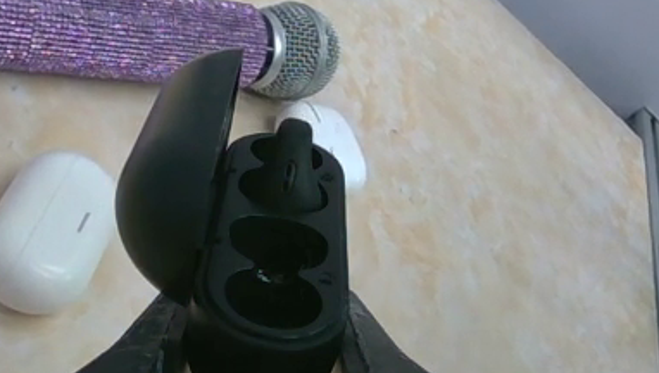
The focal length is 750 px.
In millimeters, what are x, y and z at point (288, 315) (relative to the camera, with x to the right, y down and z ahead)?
(-7, 20, 116)

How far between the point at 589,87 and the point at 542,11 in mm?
99

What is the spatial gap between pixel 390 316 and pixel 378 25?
245mm

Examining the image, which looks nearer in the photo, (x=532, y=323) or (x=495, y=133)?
(x=532, y=323)

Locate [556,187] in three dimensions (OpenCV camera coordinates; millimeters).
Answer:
(168, 1, 578)

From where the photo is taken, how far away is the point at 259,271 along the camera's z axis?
0.114 meters

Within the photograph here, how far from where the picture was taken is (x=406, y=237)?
0.414 metres

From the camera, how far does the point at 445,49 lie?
588 millimetres

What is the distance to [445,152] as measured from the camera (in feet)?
1.631

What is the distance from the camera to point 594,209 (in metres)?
0.597

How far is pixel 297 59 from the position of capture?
1.216 ft

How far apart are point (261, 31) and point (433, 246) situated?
0.158 meters

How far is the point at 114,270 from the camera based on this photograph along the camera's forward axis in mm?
278

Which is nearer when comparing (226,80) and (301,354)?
(301,354)

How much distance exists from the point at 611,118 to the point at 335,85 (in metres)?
0.395

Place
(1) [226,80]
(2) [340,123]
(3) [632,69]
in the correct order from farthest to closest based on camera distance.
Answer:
1. (3) [632,69]
2. (2) [340,123]
3. (1) [226,80]

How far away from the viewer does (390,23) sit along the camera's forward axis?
554 mm

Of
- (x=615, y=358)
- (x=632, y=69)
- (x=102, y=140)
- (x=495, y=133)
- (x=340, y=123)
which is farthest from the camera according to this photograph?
(x=632, y=69)

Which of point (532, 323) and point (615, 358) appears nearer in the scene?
point (532, 323)

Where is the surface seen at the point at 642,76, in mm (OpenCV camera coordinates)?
(320, -112, 803)

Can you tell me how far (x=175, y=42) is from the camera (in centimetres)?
32.4

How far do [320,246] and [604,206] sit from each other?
1.767ft

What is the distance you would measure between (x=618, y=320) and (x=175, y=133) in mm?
470
